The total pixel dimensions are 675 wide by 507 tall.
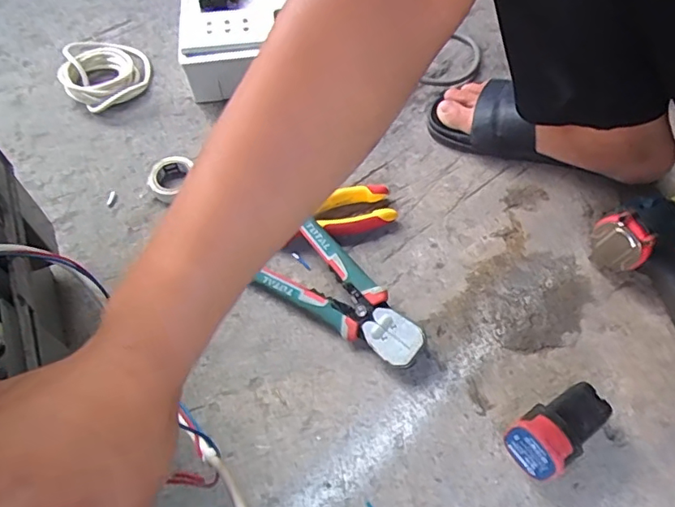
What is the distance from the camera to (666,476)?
0.456m

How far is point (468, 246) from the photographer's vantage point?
579 millimetres

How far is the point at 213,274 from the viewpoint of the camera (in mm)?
269

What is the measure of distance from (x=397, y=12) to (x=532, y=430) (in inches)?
13.01

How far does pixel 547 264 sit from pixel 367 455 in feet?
0.904

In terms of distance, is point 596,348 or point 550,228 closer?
point 596,348

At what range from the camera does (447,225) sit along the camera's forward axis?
59.2 centimetres

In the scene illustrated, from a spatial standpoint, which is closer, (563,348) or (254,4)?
(563,348)

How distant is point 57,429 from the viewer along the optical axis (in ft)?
0.704

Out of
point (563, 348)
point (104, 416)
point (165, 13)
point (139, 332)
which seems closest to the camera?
point (104, 416)

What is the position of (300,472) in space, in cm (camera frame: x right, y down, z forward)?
(-3.2, 19.2, 46.1)

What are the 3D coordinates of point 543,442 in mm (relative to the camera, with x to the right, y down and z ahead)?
(163, 149, 416)

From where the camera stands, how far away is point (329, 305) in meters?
0.520

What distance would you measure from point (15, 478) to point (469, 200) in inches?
20.27

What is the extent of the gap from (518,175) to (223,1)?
1.443 ft

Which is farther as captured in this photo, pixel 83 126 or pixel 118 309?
pixel 83 126

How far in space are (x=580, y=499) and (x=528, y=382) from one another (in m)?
0.103

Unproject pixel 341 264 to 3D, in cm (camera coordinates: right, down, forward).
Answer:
(0.4, 1.1, 52.5)

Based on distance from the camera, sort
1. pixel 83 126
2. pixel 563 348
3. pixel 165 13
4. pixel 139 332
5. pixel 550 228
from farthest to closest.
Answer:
pixel 165 13, pixel 83 126, pixel 550 228, pixel 563 348, pixel 139 332

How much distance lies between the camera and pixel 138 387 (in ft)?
0.817

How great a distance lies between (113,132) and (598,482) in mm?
658

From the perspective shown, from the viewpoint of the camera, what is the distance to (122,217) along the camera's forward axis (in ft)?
1.982

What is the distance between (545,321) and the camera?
529 mm
